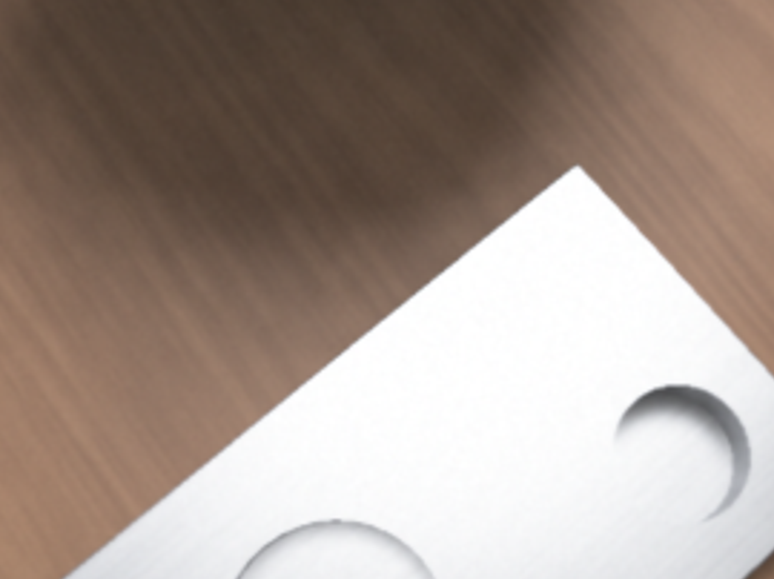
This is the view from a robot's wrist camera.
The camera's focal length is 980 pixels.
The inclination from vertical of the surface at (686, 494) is 90 deg.
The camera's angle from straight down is 18 deg.
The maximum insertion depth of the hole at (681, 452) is 8 mm.
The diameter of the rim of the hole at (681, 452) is 20 mm.
